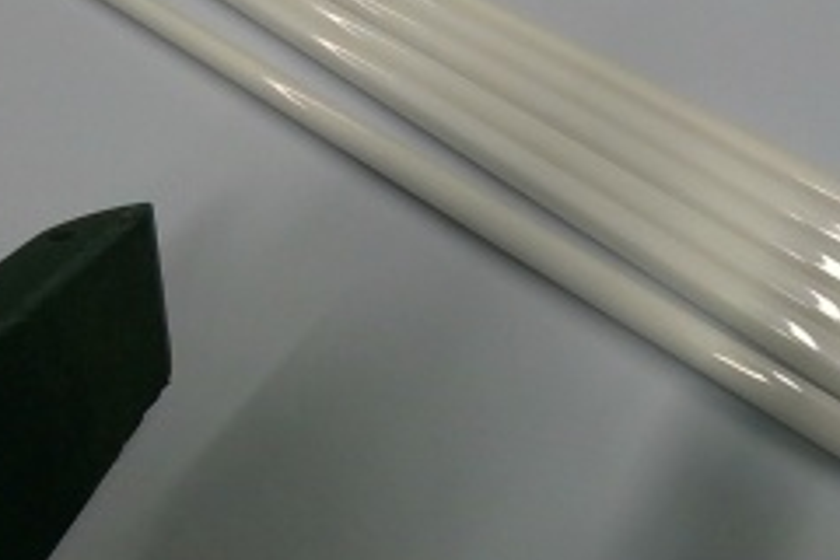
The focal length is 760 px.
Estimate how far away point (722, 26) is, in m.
0.159
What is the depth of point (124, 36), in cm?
14.1
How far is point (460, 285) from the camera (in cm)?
12.4
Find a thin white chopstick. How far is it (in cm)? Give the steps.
Pixel: (369, 61)
Opposite edges: (492, 170), (526, 117)
Span in the image = sqrt((526 - 492)^2 + (170 - 117)^2) = 63 px
Actual span ≈ 1.2 cm
Distance = focal length * actual span / span in the image = 760 * 1.2 / 63 = 14.5 cm
